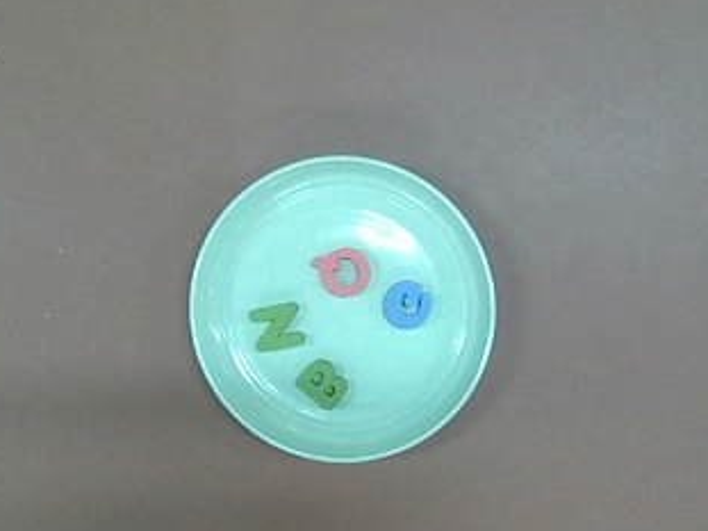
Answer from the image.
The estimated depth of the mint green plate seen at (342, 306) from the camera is 59cm.
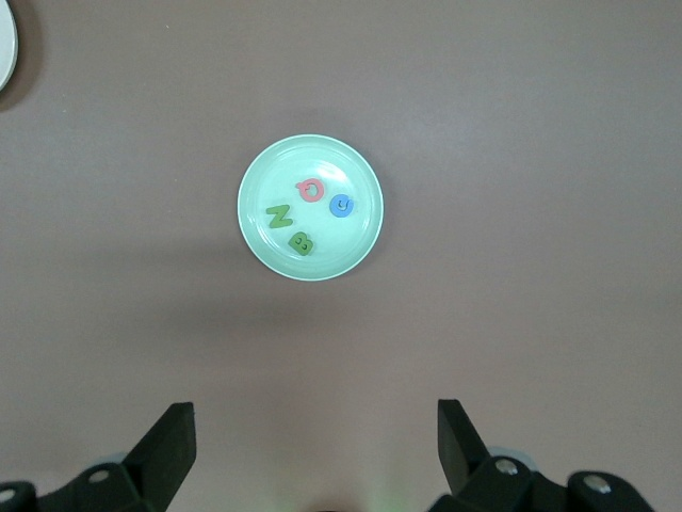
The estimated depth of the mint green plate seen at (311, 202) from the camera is 58cm.
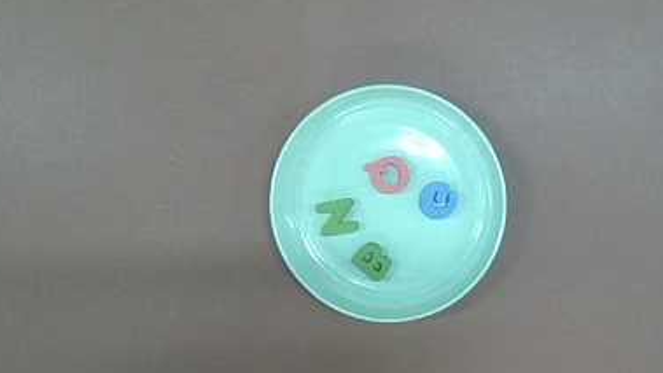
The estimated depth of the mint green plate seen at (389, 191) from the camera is 58cm.
